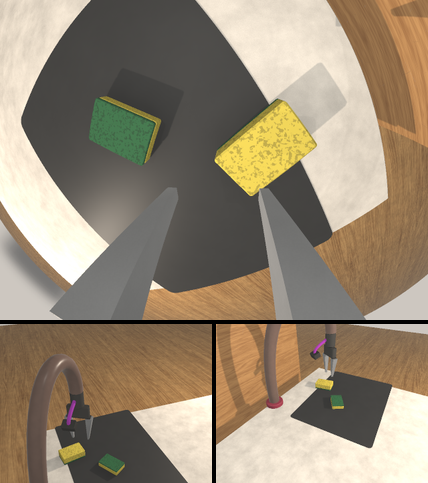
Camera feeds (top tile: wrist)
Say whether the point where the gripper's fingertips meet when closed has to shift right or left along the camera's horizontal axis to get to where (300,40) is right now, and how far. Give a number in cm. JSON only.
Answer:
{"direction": "right", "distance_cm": 9.5}

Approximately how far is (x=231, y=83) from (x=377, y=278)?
2.592m

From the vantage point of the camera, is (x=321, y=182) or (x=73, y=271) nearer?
(x=321, y=182)

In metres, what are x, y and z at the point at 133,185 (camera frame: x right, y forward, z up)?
(-0.125, 0.274, -0.038)

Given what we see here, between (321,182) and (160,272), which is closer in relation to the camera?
(321,182)

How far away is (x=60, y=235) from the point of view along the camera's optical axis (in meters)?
0.383

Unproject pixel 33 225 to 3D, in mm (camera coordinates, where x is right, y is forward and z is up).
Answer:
(-611, 404, -215)

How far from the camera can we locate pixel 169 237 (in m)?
0.309

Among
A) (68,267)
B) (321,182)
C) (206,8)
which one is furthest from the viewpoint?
(68,267)

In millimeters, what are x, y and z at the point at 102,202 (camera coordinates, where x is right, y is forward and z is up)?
(-204, 299, -77)

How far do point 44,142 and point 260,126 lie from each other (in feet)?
1.280

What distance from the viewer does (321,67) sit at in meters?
0.183

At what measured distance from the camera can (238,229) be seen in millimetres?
286

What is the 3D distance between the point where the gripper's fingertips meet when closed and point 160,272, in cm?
34.8

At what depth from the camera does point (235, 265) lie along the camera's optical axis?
0.326 meters

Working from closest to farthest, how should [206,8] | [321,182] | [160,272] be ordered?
1. [206,8]
2. [321,182]
3. [160,272]

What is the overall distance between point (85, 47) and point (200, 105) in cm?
20.1

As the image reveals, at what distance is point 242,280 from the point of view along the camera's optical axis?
129.1cm

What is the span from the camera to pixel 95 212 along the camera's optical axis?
12.34 inches

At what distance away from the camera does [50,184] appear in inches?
12.09

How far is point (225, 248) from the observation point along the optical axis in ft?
1.007

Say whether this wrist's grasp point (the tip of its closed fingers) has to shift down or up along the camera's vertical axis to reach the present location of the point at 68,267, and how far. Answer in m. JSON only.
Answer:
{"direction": "down", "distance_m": 0.363}

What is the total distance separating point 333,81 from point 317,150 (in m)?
0.094

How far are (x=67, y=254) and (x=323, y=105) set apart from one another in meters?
0.744

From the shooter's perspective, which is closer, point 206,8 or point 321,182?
point 206,8

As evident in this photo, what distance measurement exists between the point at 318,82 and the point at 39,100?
17.98 inches

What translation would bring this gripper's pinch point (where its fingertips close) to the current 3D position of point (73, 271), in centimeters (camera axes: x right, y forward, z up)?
(-52.0, 33.8, -37.4)
